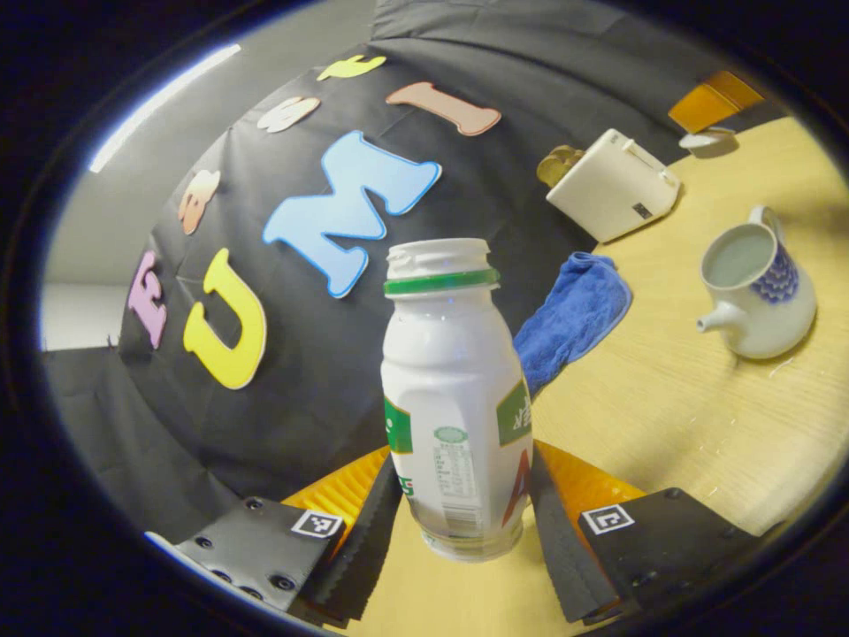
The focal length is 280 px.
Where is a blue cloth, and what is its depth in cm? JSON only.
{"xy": [579, 315], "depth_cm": 37.9}
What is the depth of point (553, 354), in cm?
37.3
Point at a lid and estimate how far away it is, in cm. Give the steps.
Pixel: (438, 264)
Edge pixels: (388, 270), (485, 259)
Span in the image = √((485 − 388)² + (270 − 259)²) = 98 px
Physical span ≈ 3.2 cm
Depth = focal length × physical span / span in the image = 280 × 3.2 / 98 = 9.1 cm
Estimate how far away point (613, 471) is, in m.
0.170
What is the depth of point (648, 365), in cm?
22.1
